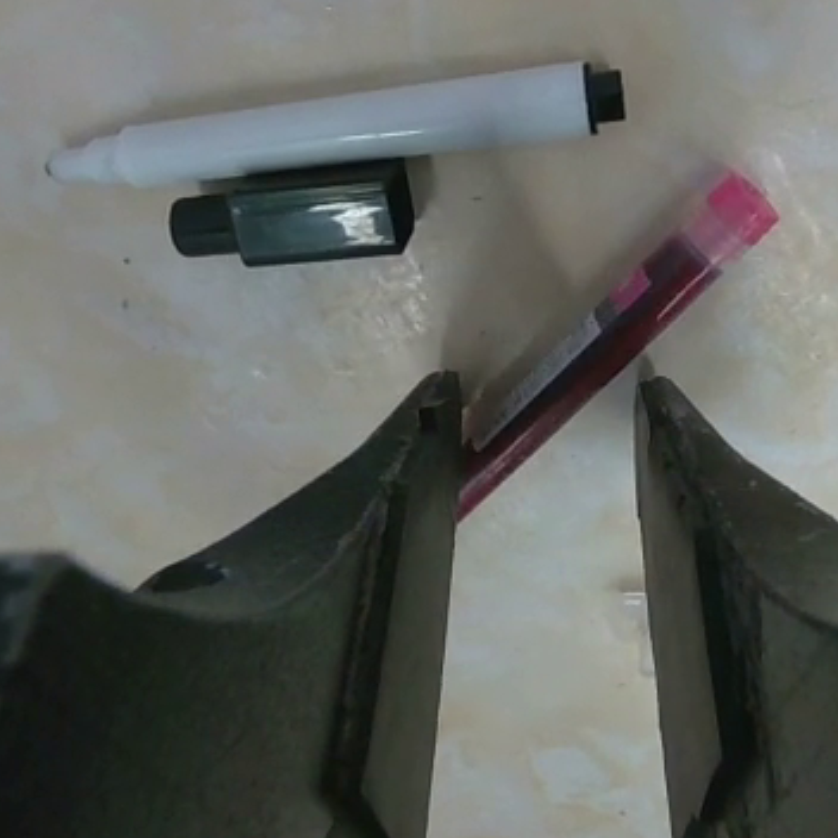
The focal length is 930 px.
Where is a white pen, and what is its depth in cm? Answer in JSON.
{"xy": [551, 103], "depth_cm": 12.2}
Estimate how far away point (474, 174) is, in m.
0.136
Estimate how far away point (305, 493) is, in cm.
9.8
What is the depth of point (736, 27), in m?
0.125
